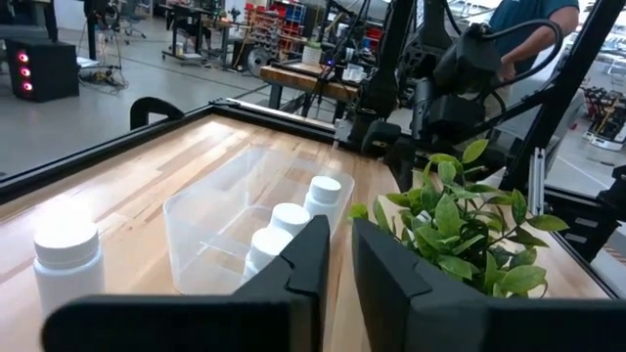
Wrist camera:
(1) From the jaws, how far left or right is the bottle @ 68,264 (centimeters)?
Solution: left by 17.9 cm
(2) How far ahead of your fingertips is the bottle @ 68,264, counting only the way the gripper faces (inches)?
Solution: 3.3 in
